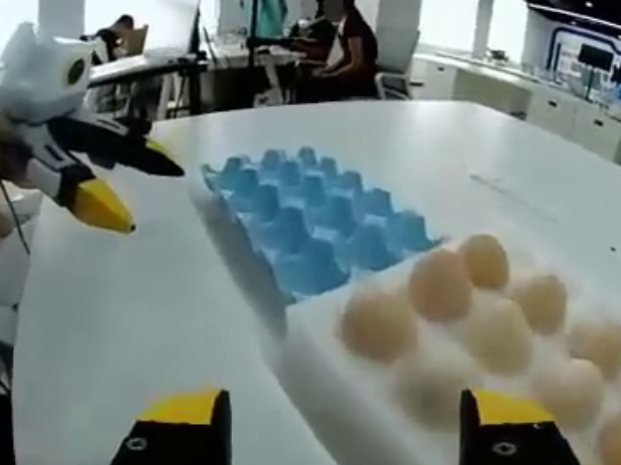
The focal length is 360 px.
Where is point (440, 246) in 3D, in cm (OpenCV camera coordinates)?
(10.1, 1.1, 26.5)

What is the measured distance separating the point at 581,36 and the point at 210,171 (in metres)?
7.667

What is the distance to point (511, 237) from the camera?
0.904ft

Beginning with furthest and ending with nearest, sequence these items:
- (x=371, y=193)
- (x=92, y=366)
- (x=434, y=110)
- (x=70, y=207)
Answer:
(x=434, y=110)
(x=371, y=193)
(x=70, y=207)
(x=92, y=366)

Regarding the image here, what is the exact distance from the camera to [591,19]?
4207mm

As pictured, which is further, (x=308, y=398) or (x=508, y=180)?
(x=508, y=180)

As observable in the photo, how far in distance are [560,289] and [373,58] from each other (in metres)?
2.240

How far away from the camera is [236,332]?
8.68 inches

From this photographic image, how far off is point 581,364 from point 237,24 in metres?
4.651

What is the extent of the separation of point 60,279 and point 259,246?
0.586 feet

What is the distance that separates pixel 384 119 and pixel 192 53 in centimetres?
45.1

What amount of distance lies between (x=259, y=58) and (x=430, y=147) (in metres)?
1.723

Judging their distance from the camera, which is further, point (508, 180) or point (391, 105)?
point (391, 105)

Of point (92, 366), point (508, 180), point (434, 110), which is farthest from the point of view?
point (434, 110)

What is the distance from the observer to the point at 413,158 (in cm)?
51.6

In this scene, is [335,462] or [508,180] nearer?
[335,462]

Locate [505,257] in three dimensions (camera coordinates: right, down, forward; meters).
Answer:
(0.137, 0.019, 0.225)

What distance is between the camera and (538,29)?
5.257m

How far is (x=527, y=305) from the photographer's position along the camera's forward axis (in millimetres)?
190

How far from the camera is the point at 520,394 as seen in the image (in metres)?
0.143

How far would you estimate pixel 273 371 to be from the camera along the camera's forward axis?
0.197m

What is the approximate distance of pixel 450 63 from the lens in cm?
287.6

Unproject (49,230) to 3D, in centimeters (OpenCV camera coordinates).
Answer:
(-27.8, 0.0, 30.6)
